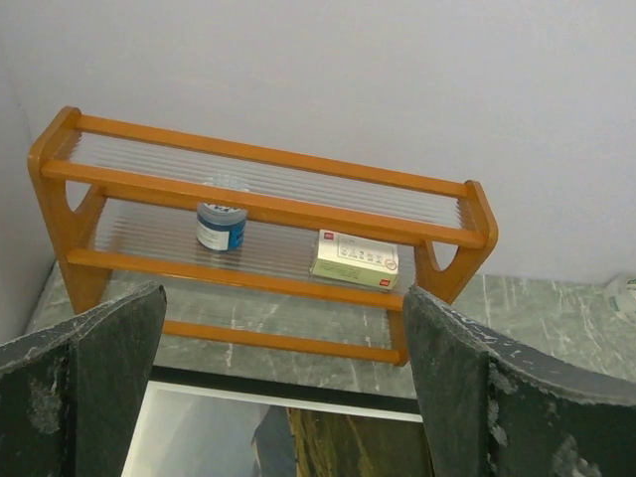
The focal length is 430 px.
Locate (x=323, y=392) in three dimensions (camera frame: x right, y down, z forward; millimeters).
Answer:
(7, 224, 625)

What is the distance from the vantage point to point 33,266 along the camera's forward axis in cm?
62.1

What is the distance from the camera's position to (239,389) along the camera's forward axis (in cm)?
60.1

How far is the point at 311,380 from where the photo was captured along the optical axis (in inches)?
25.11

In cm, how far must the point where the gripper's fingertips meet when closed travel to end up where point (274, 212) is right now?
30.8

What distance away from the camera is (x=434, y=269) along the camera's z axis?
23.56 inches

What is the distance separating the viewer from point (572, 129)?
66.2 centimetres

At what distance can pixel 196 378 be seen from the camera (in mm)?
596

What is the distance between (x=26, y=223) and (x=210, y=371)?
13.28 inches

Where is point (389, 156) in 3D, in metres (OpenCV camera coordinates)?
(0.109, -0.127, 0.670)

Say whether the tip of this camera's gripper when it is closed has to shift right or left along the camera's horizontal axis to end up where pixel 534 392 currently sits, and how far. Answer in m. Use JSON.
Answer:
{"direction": "right", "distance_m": 0.046}

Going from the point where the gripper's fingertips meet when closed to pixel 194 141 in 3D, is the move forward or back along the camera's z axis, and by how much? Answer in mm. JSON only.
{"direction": "forward", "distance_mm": 345}

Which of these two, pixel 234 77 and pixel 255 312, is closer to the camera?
pixel 234 77

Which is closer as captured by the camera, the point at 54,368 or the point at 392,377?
the point at 54,368

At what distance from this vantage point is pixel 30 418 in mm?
73

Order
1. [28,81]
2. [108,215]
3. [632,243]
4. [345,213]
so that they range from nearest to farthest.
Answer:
[345,213], [28,81], [108,215], [632,243]

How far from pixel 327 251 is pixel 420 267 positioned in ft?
0.525

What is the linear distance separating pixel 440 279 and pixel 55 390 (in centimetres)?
53.7

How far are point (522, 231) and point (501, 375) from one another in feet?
2.661

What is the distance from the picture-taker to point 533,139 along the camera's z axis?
66.8cm

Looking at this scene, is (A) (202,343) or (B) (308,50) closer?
(B) (308,50)

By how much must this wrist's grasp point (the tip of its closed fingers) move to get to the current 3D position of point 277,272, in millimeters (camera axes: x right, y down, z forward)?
(-41, 27, 423)

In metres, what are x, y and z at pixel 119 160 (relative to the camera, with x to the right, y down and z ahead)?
(-0.251, -0.099, 0.530)

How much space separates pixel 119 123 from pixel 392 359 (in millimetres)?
507

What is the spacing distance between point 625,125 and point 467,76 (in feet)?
0.913

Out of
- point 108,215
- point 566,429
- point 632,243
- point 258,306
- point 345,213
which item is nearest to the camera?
point 566,429

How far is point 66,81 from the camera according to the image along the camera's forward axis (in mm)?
542
